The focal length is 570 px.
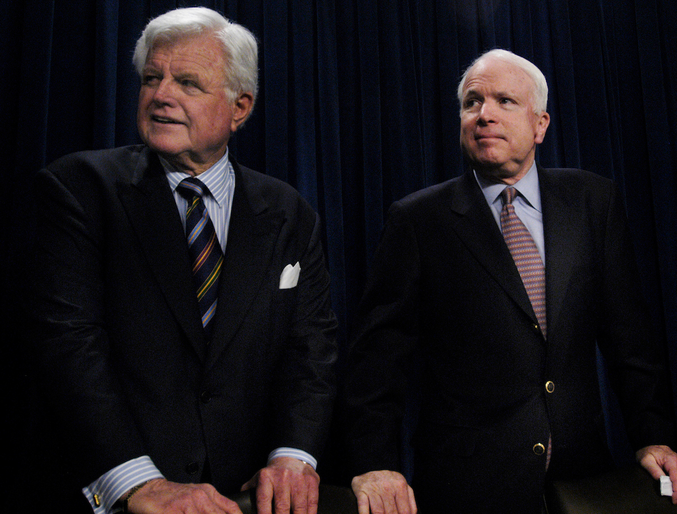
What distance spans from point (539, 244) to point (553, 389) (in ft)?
1.28

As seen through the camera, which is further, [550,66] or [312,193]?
[550,66]

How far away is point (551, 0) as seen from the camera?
91.1 inches

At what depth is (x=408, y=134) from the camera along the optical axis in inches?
81.6

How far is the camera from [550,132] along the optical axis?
7.34 feet

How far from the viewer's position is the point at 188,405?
1179mm

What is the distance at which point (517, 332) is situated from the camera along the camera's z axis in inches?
56.5

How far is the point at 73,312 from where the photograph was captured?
111 cm

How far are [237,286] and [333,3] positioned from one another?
128cm

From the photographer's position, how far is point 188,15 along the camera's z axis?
1385mm

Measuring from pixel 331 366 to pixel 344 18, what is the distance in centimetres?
133

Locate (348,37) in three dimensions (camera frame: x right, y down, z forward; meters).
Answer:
(0.04, -0.80, 2.06)

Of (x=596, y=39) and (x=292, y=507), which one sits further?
(x=596, y=39)

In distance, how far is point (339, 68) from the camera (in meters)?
2.06

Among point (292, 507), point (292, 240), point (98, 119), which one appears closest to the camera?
point (292, 507)

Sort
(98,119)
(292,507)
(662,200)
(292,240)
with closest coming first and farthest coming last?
(292,507), (292,240), (98,119), (662,200)

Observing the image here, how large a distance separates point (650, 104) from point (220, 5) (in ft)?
5.66

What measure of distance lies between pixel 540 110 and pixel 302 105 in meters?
0.79

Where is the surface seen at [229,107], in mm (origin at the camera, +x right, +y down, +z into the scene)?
(-274, -377, 1427)

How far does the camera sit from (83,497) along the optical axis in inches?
45.5

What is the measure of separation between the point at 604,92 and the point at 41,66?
80.7 inches

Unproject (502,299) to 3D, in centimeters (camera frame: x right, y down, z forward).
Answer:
(42, 11, 145)
